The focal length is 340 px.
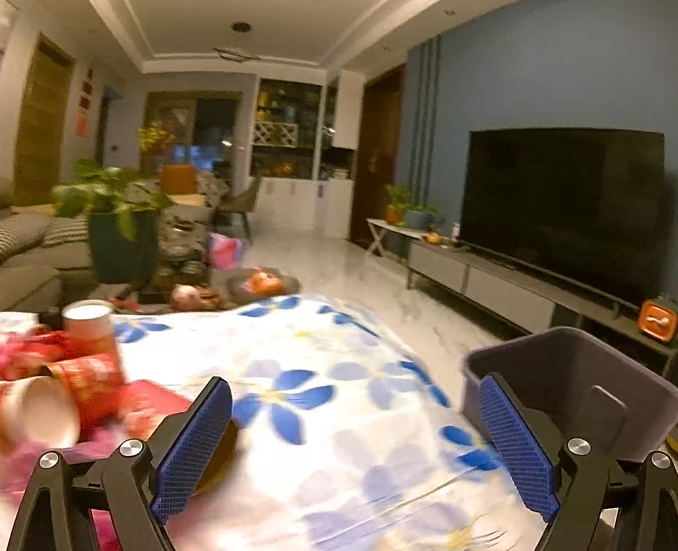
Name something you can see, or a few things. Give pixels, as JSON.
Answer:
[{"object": "cups", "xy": [33, 412]}]

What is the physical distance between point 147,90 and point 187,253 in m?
4.68

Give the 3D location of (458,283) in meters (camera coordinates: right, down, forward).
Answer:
(0.753, 0.045, 2.009)

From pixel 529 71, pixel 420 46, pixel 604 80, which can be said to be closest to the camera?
pixel 604 80

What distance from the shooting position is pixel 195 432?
0.08 metres

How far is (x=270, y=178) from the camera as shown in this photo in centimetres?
489.0

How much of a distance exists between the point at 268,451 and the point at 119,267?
57.3 centimetres

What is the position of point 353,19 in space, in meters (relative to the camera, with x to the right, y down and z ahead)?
(0.116, -2.835, 2.878)

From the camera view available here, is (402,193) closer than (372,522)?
No

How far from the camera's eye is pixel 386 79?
3.72m

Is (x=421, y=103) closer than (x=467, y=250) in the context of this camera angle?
No

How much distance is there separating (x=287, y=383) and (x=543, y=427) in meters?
0.26

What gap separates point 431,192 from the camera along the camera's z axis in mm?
2942

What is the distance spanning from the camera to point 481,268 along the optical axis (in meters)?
1.85

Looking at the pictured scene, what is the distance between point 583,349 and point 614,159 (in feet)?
4.62

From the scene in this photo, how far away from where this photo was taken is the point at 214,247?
217.1 cm

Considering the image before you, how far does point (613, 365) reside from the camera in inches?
12.59

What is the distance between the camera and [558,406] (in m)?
0.39
